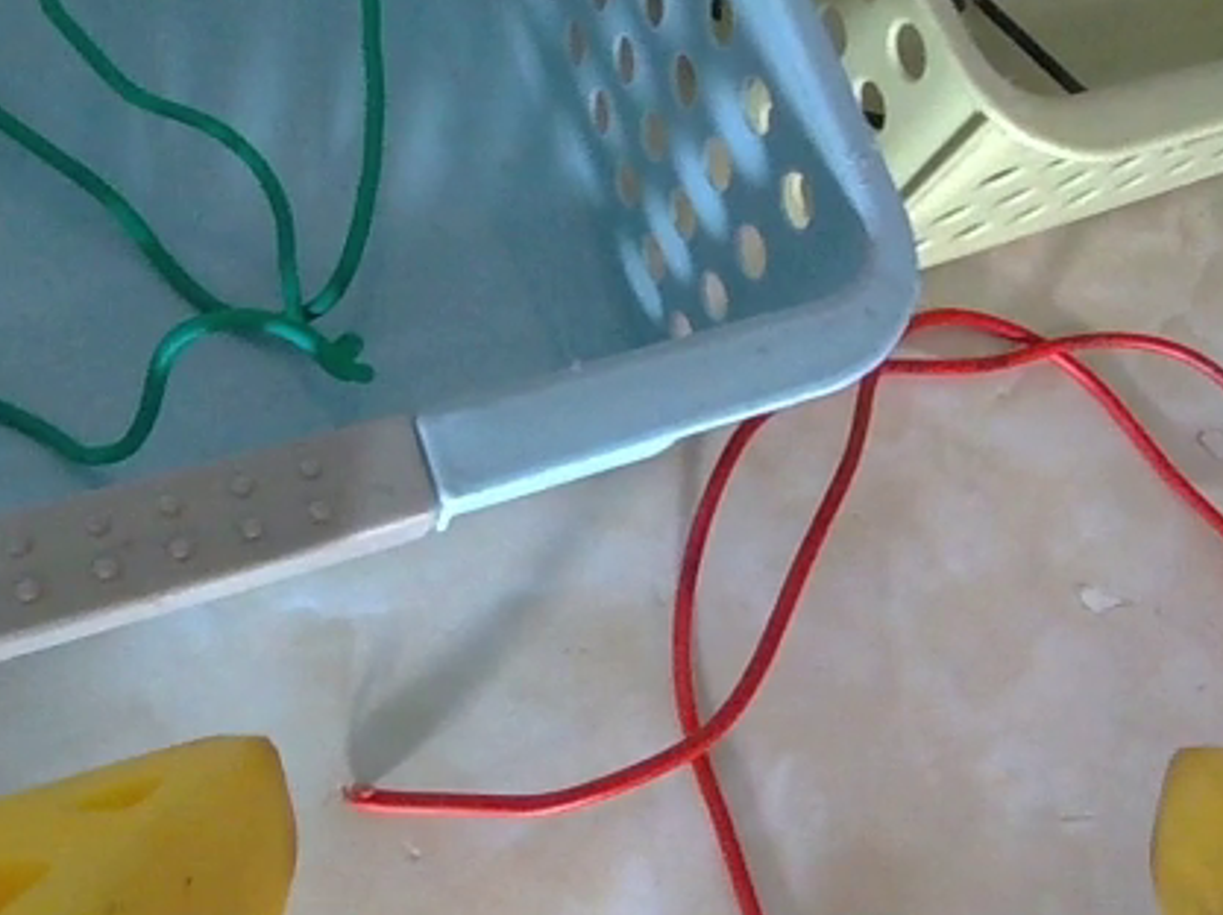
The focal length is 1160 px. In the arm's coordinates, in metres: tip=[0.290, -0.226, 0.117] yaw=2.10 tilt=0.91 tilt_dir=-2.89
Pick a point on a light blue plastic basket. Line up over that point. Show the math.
Light blue plastic basket: at (649, 438)
Going straight down, the gripper lands at: (502, 839)
Gap right in the picture ~ -0.002 m
Gap up in the picture ~ 0.037 m
Picture right, in the arm's axes = (cos(yaw), sin(yaw)) = (cos(2.10), sin(2.10)) = (-0.505, 0.863)
Picture up, in the arm's axes = (-sin(yaw), cos(yaw)) = (-0.863, -0.505)
Move = gap right * picture right + gap up * picture up = -0.002 * (-0.505, 0.863) + 0.037 * (-0.863, -0.505) = (-0.031, -0.020) m
Target = tip + move = (0.290, -0.226) + (-0.031, -0.020) = (0.259, -0.246) m
Length of the move = sqrt((-0.031)**2 + (-0.020)**2) = 0.037 m
Lined up before the move (within 0.02 m)? 0.037 >= 0.02, so no
